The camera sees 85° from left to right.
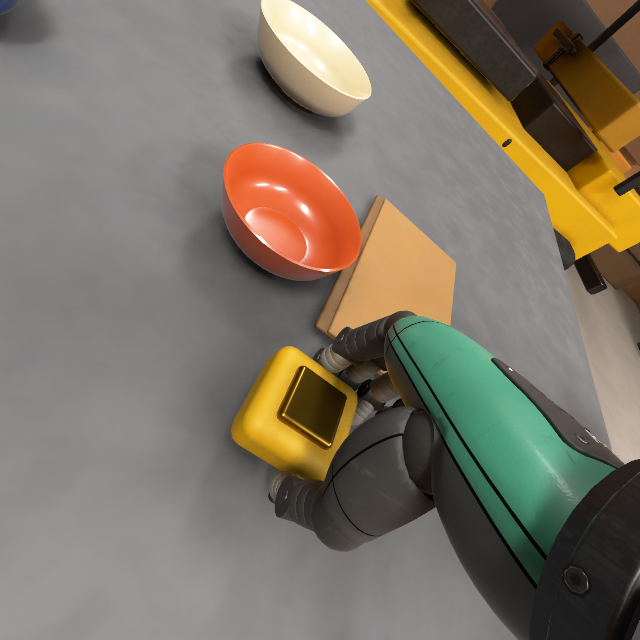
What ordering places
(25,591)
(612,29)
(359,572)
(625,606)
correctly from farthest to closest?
1. (612,29)
2. (359,572)
3. (25,591)
4. (625,606)

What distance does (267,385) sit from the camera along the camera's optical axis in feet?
0.545

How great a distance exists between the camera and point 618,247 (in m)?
2.735

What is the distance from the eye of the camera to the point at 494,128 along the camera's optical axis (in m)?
1.925

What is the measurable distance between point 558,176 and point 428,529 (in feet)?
8.632

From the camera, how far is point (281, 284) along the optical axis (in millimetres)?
261

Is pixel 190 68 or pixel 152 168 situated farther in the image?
pixel 190 68

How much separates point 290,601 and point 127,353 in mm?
148

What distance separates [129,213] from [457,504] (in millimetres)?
231

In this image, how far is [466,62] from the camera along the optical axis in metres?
2.159

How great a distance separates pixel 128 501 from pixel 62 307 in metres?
0.098

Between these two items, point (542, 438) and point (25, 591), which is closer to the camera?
point (542, 438)

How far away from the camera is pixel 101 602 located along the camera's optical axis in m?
0.133

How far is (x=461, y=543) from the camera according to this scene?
73 mm

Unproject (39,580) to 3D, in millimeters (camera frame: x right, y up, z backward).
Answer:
(-103, -96, -127)

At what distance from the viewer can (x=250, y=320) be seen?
9.07 inches

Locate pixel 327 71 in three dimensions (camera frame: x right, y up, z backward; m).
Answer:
(0.010, 0.317, -0.442)

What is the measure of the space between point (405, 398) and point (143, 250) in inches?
7.10

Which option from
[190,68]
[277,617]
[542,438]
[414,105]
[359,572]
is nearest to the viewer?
[542,438]

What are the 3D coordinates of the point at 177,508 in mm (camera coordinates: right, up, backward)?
(-66, -88, -161)

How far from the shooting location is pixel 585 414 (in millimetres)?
465

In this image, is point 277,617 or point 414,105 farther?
point 414,105

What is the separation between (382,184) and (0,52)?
352mm
